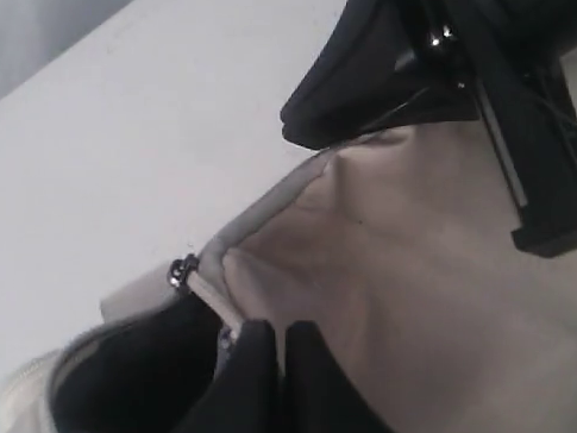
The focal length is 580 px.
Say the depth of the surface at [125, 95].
20.8 in
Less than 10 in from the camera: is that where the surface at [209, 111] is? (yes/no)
no
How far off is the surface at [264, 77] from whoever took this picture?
20.0 in
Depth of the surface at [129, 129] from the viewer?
19.7 in
